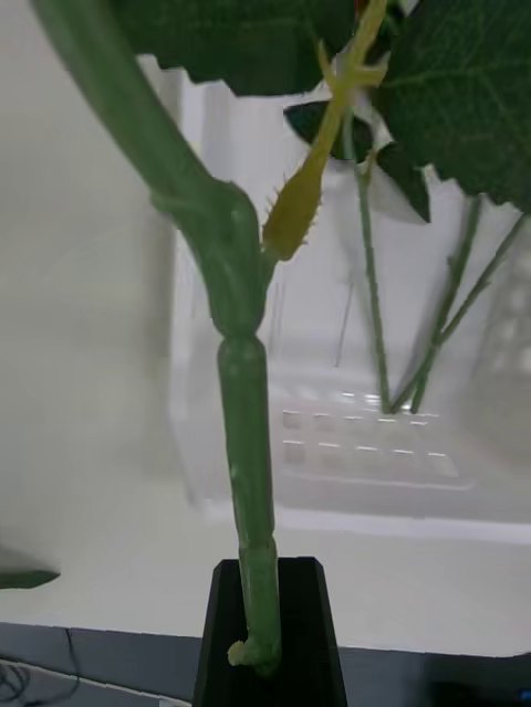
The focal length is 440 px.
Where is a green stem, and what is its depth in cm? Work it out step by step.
Location: (456, 266)
Edge pixels: (408, 397), (479, 217)
Size in pixels = sqrt((479 - 408)**2 + (397 - 217)**2) = 193 px
Real size ~ 13.5 cm
Depth = focal length * real size / size in pixels = 440 * 13.5 / 193 = 30.8 cm
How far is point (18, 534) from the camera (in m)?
0.380
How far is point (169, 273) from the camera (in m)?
0.306
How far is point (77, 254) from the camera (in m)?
0.301
